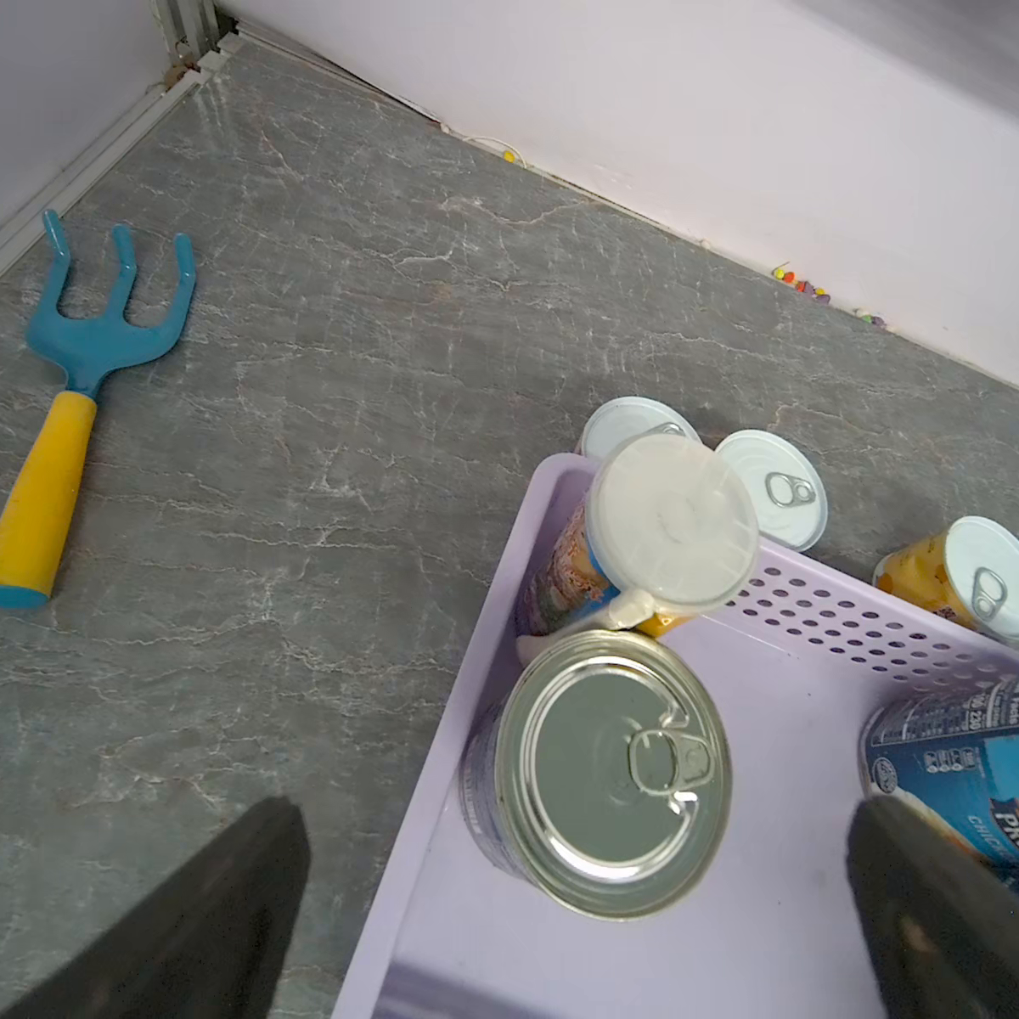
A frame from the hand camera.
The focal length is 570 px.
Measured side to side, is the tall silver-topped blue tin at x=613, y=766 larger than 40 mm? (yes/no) Yes
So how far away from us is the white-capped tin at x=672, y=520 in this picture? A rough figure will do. Its depth is about 20 cm.
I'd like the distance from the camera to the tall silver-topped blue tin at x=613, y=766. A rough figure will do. Somewhere near 19 cm.
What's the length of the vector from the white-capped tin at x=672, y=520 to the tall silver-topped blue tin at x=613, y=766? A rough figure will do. About 8 cm apart.
